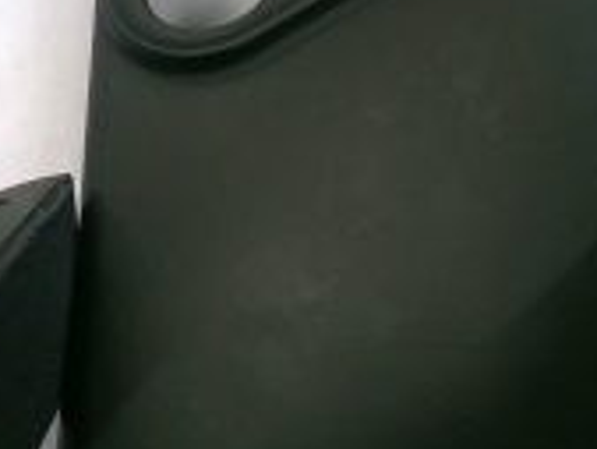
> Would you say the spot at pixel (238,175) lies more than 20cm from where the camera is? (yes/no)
no
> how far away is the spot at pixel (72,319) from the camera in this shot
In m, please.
0.091
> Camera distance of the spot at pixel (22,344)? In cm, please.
7.8
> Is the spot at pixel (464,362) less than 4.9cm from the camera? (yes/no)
no
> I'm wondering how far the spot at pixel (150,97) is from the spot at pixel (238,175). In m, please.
0.016
